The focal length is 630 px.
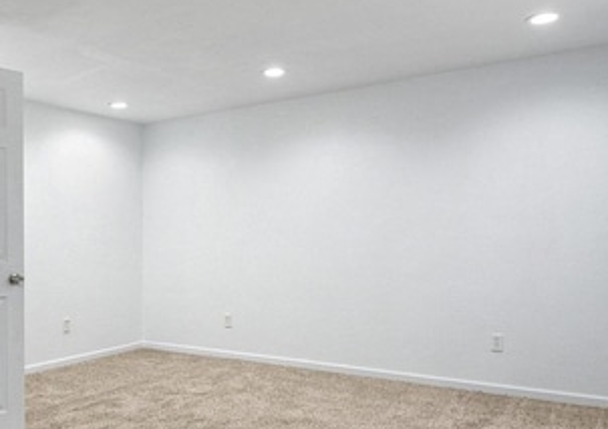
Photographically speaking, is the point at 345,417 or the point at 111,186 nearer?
the point at 345,417

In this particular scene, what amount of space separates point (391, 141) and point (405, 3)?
187cm

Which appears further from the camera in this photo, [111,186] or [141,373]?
[111,186]

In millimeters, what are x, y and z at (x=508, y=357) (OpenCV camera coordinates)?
(1430, 1050, 4913)

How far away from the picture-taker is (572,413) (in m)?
4.47

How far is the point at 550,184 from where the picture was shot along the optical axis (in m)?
4.85

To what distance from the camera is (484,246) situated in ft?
16.5

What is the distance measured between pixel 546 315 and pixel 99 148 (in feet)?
13.4

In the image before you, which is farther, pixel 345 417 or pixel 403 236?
pixel 403 236

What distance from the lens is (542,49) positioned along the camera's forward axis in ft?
15.5

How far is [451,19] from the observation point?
12.9ft

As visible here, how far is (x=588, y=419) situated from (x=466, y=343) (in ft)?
3.16

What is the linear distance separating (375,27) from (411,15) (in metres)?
0.25

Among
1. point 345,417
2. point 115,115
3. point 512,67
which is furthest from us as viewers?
point 115,115

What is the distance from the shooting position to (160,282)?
639cm

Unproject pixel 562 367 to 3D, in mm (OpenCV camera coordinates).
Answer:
(1735, 1074, 4763)

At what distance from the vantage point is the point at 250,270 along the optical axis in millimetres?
5910

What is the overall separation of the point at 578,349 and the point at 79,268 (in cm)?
408

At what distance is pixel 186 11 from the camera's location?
3.45 m

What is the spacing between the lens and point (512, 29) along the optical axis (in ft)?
13.8

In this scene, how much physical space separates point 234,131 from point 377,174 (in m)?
1.47

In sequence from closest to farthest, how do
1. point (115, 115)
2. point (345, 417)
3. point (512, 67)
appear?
point (345, 417) < point (512, 67) < point (115, 115)

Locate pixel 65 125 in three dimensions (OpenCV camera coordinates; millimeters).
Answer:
(-2219, -831, 5588)
